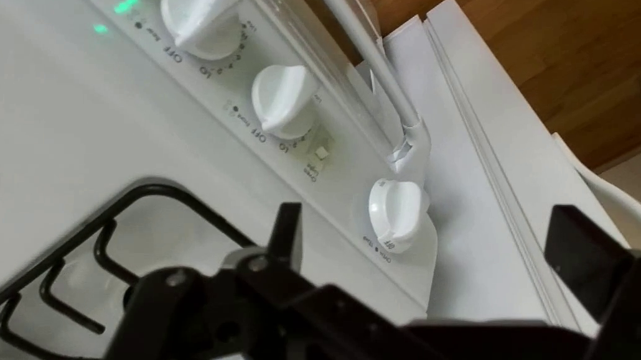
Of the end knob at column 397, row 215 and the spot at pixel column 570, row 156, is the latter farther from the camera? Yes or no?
Yes
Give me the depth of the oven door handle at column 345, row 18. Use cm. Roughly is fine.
37cm
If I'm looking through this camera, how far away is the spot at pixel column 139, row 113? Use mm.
248mm
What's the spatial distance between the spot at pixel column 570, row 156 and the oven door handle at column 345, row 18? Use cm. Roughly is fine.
33cm
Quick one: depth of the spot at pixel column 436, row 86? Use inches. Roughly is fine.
32in
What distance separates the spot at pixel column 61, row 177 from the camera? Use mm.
273mm
